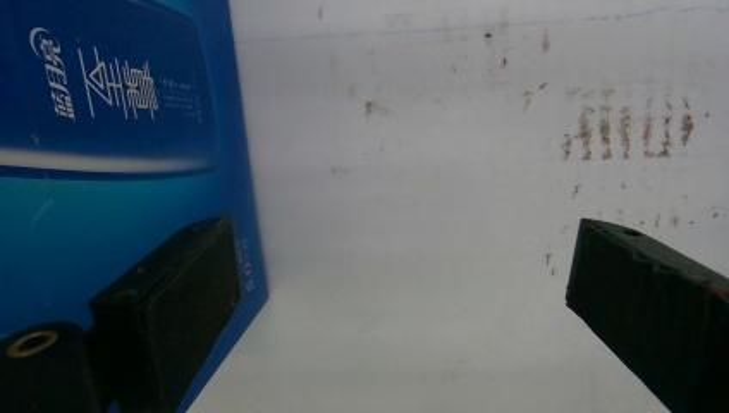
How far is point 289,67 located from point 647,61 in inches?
7.90

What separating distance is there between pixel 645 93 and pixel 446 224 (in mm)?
133

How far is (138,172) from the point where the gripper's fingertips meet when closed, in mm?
88

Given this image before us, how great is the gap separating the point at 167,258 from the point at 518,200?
0.203 metres

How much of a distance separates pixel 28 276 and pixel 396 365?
0.719 ft

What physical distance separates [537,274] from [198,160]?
20.6 cm

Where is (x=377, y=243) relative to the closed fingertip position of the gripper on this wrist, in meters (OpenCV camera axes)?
(-0.002, 0.016, 0.124)

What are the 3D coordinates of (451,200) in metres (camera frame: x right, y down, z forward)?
(0.053, -0.004, 0.229)

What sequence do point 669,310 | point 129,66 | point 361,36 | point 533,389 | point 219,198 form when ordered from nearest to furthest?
point 669,310 < point 129,66 < point 219,198 < point 361,36 < point 533,389

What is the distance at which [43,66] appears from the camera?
90 mm

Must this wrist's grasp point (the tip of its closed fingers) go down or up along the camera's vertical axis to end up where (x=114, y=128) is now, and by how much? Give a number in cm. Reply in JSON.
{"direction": "up", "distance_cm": 3.2}

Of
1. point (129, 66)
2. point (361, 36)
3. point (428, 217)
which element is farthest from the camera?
point (428, 217)

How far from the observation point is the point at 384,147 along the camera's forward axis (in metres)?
0.224

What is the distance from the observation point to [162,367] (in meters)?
0.061

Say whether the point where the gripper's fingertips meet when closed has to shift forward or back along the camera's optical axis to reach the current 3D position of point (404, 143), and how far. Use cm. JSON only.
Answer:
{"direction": "forward", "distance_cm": 10.9}

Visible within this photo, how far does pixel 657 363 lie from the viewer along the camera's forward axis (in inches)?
2.76

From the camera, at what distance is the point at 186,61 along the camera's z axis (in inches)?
6.26

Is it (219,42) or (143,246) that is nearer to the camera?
(143,246)

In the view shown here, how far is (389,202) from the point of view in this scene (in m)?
0.231

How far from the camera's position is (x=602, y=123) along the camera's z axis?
0.213 m

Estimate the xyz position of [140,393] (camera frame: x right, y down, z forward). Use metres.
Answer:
(-0.037, 0.030, 0.060)

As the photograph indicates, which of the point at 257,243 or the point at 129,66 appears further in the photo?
the point at 257,243

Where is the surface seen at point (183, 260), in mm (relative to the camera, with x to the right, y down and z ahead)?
(-34, 10, 70)

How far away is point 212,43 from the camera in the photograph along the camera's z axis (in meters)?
0.186

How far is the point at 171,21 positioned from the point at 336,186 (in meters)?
0.119

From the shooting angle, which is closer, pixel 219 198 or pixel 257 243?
pixel 219 198

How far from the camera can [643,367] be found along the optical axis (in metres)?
0.073
